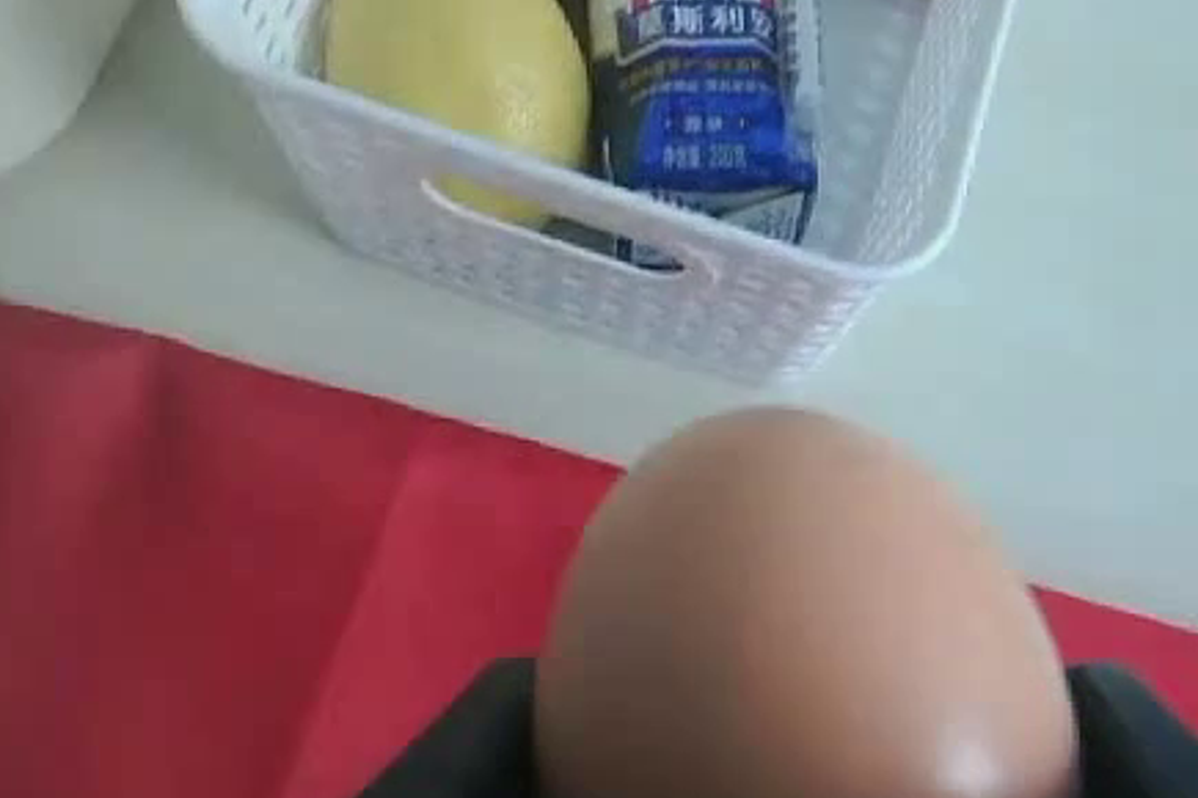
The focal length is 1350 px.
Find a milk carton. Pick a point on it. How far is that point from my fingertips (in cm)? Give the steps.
Where the fingertips would meet: pixel (816, 763), depth ≈ 12.0 cm
Milk carton: pixel (706, 20), depth ≈ 30.1 cm
Forward = object depth − fingertip depth = 30.1 − 12.0 = 18.1 cm
Right of the fingertips ≈ -2.2 cm
Down from the fingertips ≈ -11.4 cm
Straight-line distance = √(forward² + right² + down²) = √(18.1² + (-2.2)² + (-11.4)²) = 21.5 cm
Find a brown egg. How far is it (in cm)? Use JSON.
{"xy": [805, 755], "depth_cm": 8.9}
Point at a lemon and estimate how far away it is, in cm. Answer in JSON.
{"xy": [453, 31], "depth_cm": 28.4}
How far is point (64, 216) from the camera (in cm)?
31.4
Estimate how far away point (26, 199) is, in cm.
31.3
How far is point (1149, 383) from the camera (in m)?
0.35
